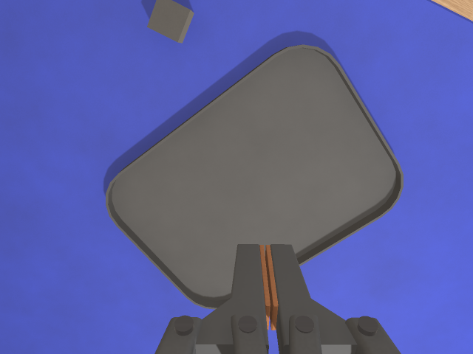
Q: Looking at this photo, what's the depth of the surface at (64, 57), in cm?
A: The depth is 25.7 cm.
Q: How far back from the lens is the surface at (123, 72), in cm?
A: Looks like 26.1 cm.
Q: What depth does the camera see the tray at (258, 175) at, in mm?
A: 288 mm.
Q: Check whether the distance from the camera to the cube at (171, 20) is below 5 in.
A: no
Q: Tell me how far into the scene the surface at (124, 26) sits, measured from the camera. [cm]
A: It's 25.0 cm away.
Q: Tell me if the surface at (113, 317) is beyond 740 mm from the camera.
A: no
